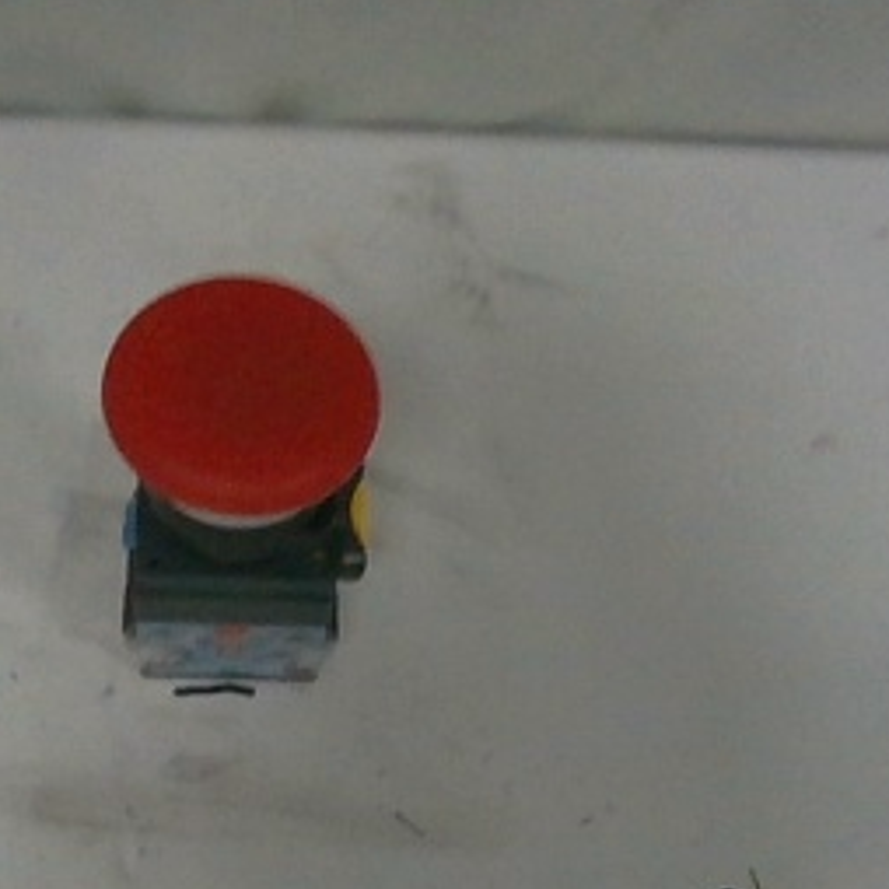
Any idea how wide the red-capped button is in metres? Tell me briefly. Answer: Probably around 0.039 m.
